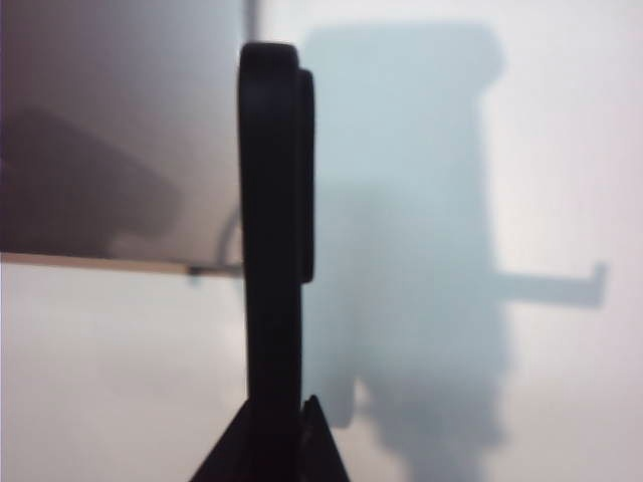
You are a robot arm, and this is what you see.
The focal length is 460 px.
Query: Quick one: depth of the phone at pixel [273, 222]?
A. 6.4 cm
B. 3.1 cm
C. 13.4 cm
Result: A. 6.4 cm
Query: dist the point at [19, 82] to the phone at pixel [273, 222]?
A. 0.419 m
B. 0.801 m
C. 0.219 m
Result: C. 0.219 m
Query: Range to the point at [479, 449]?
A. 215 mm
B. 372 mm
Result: A. 215 mm
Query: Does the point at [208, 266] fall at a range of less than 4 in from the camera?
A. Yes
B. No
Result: B. No
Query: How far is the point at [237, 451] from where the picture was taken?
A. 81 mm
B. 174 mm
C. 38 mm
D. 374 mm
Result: A. 81 mm
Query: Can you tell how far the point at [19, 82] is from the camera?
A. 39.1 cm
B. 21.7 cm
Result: B. 21.7 cm
